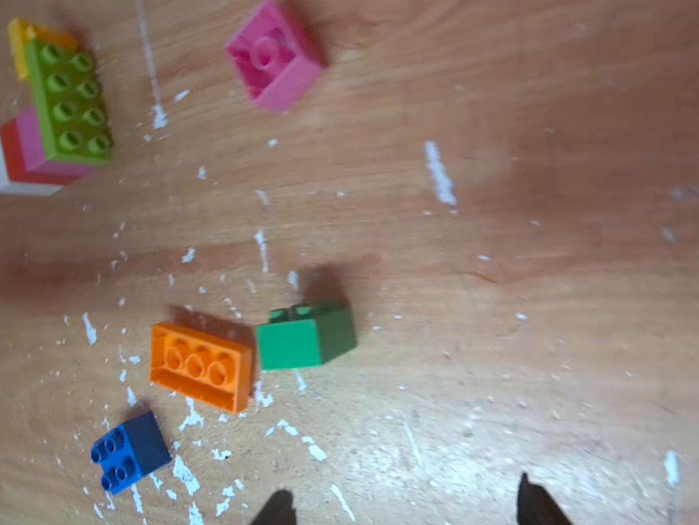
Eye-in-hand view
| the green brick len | 0.04m |
